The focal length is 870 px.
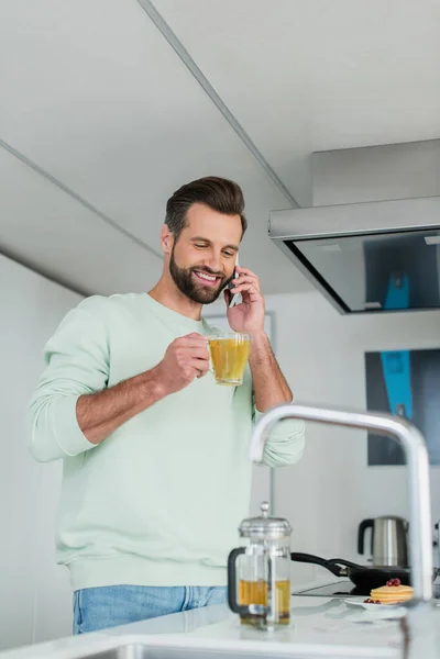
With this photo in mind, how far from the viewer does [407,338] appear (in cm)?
385

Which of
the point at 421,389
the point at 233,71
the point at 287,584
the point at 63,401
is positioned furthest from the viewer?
the point at 421,389

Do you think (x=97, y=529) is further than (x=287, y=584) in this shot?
Yes

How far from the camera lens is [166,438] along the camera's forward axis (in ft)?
5.57

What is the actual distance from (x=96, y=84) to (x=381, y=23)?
0.71m

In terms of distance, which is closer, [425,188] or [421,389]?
[425,188]

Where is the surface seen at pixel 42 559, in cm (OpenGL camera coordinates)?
(-72, -94, -353)

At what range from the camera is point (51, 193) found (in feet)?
9.44

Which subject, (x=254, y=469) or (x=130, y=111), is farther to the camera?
(x=254, y=469)

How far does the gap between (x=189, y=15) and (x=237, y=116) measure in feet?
1.66

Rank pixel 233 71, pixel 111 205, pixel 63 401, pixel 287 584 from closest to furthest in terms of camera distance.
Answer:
pixel 287 584 → pixel 63 401 → pixel 233 71 → pixel 111 205

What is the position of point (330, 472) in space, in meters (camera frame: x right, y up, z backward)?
(0.49, -0.64, -3.88)

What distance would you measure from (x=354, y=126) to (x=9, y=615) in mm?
2217

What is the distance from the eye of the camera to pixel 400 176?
2.45 metres

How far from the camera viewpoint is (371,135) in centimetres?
241

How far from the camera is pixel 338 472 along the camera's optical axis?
3.86 metres

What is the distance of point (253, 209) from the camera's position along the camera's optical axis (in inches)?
118

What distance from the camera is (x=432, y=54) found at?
1.96 metres

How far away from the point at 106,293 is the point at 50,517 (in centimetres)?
111

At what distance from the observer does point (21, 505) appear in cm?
343

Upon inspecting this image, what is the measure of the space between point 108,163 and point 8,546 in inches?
62.2

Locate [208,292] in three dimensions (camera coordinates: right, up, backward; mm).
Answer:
(-25, 78, -1842)

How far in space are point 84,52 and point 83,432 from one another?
91 cm
